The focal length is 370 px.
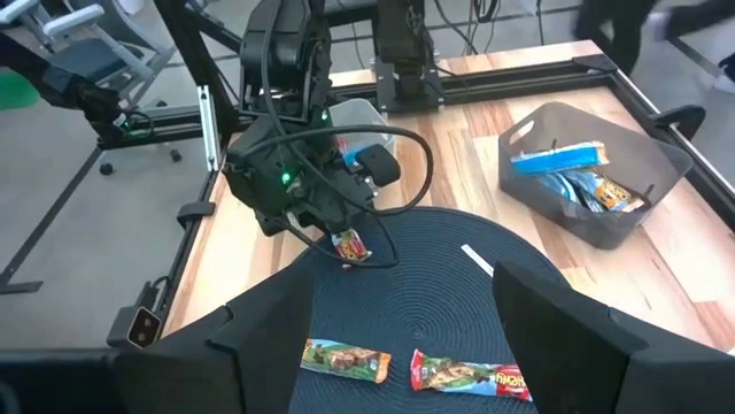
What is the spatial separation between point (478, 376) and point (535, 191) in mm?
259

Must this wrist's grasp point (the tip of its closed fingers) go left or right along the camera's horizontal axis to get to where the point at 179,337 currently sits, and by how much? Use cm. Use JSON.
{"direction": "left", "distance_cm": 4.2}

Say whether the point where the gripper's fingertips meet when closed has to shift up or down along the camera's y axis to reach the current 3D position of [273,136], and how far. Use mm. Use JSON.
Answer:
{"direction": "up", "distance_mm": 85}

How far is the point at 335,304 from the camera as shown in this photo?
1.527 ft

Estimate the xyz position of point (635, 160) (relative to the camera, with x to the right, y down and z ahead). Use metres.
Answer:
(0.361, -0.067, 0.499)

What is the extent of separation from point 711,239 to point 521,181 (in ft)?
0.77

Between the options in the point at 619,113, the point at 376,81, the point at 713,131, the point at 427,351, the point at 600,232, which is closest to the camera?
the point at 427,351

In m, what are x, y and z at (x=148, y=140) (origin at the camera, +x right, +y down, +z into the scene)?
(-0.458, -0.144, 0.772)

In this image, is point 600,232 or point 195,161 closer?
point 600,232

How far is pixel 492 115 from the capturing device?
678 mm

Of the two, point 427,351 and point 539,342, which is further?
point 427,351

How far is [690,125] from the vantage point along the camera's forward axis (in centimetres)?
57.7

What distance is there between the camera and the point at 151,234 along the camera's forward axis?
180.4 cm

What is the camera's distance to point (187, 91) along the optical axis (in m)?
2.68

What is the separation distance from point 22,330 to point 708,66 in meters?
3.69

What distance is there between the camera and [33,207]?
6.770 ft

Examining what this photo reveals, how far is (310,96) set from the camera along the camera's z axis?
338 mm

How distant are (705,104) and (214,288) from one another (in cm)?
250.3

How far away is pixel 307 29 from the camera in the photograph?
32.8 cm

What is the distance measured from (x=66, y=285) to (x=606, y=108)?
2118mm

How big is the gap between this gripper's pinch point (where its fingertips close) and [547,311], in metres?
0.04

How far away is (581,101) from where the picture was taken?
26.36 inches

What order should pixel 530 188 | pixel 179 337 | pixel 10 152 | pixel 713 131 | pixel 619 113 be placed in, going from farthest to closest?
pixel 10 152, pixel 713 131, pixel 619 113, pixel 530 188, pixel 179 337

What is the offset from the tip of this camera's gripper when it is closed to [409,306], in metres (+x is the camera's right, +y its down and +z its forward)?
(0.039, 0.098, 0.341)

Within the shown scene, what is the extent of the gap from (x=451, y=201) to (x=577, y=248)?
0.17 meters

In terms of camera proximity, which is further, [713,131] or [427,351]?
[713,131]

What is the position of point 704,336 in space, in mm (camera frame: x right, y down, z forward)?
(351, 132, 386)
